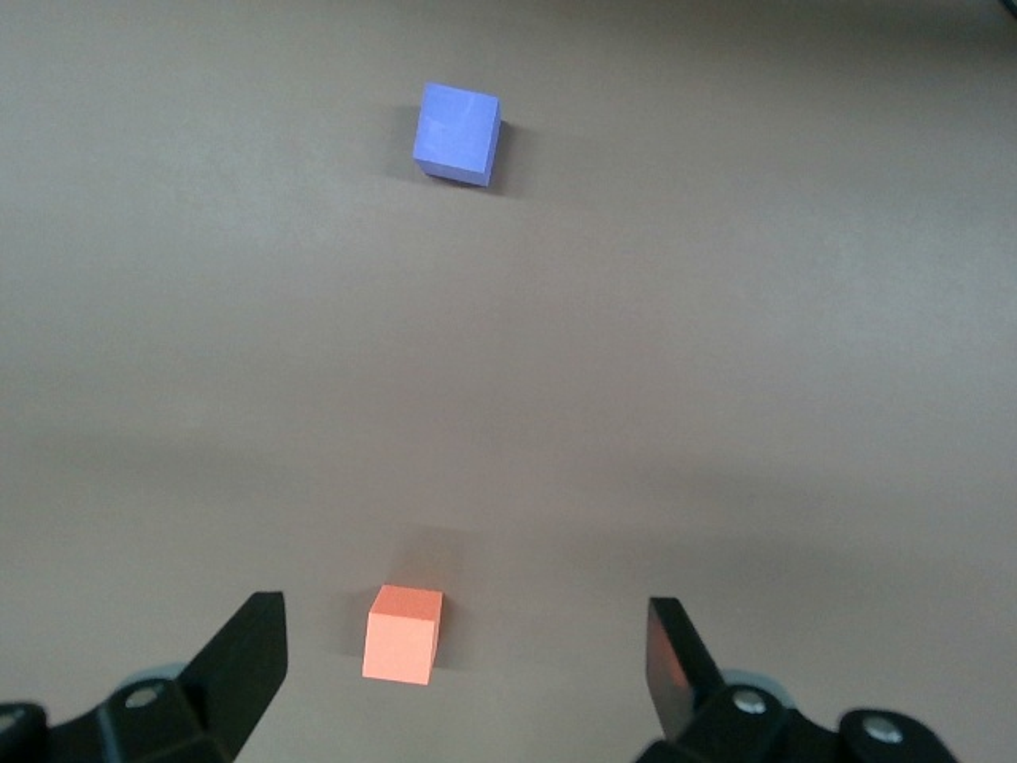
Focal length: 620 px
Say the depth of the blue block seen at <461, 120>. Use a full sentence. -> The blue block seen at <461, 120> has a depth from the camera of 0.49 metres.
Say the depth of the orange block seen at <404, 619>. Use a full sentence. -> The orange block seen at <404, 619> has a depth from the camera of 0.55 metres.
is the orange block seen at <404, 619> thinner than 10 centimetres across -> yep
